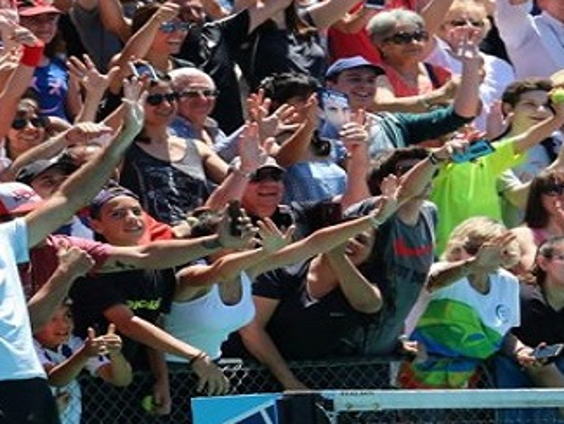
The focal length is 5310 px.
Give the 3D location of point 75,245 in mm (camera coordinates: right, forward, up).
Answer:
(-784, 20161, -129)

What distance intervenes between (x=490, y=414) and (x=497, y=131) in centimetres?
502

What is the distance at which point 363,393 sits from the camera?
17.4 meters

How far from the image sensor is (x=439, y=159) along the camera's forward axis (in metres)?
22.0

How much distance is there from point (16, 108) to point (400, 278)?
224 centimetres

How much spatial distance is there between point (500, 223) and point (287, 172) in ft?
3.69

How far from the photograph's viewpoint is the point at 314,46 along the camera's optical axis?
26598mm

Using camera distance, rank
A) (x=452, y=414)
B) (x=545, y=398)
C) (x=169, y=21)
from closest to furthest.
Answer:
(x=545, y=398) < (x=452, y=414) < (x=169, y=21)

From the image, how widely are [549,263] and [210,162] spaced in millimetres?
1835

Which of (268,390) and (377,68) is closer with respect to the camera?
(268,390)

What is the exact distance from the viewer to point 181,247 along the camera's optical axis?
19.9m

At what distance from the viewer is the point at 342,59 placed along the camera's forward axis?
26.3 m

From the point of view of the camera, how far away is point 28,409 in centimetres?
1804

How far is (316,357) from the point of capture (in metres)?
21.7

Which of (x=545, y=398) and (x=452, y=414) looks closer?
(x=545, y=398)

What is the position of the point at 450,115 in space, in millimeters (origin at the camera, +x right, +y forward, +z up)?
(809, 25570, 463)

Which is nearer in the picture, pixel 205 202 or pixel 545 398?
pixel 545 398

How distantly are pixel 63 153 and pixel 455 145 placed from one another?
1918 millimetres

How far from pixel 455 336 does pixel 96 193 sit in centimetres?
325

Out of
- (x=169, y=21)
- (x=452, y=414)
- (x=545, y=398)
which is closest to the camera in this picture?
(x=545, y=398)

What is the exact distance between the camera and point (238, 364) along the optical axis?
2115cm

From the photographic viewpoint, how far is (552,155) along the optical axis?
26.6 m

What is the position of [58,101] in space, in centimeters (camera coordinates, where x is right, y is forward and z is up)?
(-106, 2506, 52)
